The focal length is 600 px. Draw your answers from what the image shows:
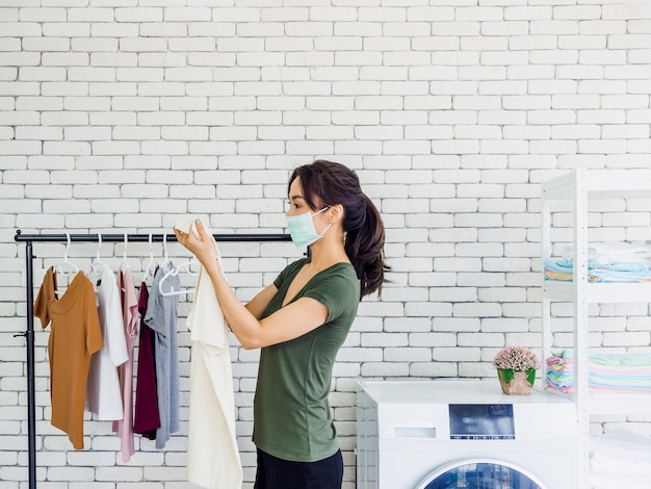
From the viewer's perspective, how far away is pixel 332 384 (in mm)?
2572

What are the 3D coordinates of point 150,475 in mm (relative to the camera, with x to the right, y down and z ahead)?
(-750, 990, 2586)

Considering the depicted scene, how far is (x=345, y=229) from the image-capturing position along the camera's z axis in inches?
71.2

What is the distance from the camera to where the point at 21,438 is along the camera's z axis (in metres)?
2.59

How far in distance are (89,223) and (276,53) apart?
3.55 ft

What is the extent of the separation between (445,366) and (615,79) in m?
1.43

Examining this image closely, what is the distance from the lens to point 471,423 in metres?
2.03

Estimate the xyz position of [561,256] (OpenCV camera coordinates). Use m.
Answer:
(1.01, 0.05, 2.59)

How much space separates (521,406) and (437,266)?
2.40 feet

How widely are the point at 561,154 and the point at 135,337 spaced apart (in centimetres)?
193

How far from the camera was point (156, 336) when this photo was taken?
2.28m

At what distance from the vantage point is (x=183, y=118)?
8.53ft

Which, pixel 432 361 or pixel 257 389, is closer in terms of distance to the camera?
pixel 257 389

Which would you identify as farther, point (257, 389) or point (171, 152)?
point (171, 152)

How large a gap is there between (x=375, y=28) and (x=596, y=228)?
128 cm

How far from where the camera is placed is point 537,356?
260cm

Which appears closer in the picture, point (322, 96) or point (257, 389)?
point (257, 389)

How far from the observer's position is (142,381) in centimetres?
225

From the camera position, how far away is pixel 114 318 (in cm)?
227

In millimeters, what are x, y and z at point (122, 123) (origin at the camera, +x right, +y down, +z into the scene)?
(-876, -522, 2602)

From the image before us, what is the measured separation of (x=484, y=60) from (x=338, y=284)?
56.9 inches
